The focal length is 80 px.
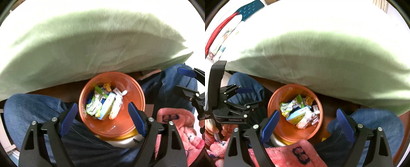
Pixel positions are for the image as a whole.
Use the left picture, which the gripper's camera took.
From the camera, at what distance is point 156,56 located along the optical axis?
0.346ft

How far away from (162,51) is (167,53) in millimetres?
20

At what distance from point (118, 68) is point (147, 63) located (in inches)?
2.40

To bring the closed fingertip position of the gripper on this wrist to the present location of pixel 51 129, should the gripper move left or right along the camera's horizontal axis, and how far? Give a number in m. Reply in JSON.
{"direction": "left", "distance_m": 0.045}

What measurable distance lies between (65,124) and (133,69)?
0.14 metres

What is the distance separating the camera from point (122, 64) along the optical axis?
4.29 inches

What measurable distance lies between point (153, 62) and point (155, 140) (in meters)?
0.13

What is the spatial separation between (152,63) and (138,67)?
1.34 inches

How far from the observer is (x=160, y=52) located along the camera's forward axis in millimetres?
93

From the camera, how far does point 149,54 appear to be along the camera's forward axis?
0.10 metres

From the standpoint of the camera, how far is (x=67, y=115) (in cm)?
7.6

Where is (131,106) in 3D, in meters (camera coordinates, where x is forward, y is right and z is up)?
(0.104, 0.040, -0.033)

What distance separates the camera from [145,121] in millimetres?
66

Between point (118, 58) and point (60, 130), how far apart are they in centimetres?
10.1

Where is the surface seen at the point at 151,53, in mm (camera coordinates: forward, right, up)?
(93, 71, 44)

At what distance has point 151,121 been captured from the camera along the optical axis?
0.206ft

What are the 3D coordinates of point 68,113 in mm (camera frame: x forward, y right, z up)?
(79, -40, -34)

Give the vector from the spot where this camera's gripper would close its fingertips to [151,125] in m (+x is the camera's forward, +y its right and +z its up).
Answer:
(-0.072, 0.047, -0.006)

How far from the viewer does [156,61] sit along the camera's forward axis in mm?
125

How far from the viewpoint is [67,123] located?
72 mm
